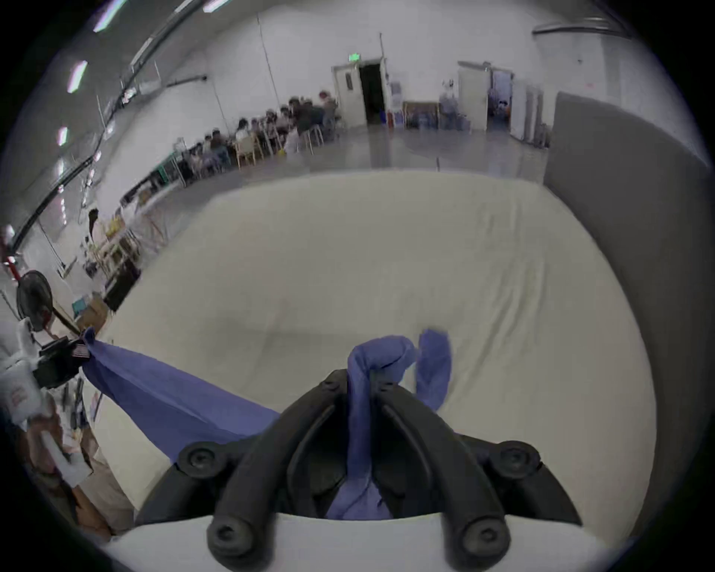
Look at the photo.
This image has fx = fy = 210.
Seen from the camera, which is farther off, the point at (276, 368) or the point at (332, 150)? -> the point at (332, 150)
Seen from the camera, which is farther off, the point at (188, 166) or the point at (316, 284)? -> the point at (188, 166)
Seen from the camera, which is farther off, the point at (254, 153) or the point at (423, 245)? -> the point at (254, 153)
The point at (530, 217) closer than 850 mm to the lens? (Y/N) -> Y
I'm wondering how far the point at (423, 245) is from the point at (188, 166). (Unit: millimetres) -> approximately 7749 mm
